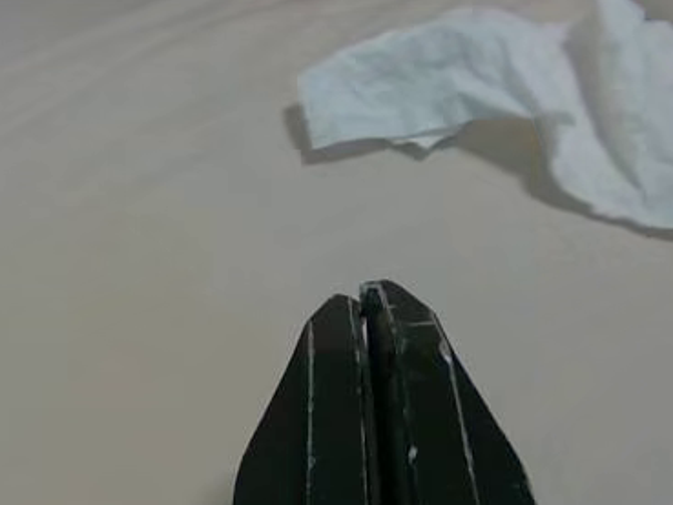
distance camera to pixel 586,99: 25.8 cm
pixel 272,73 distance from lens: 29.2 cm
the crumpled white tissue at pixel 577,110 to pixel 177,124 straight line: 14.3 cm
Euclidean pixel 287,247–pixel 586,99: 11.5 cm
point-to-point distance pixel 272,73–pixel 176,252: 9.0 cm
the crumpled white tissue at pixel 577,110 distance from lens: 25.5 cm
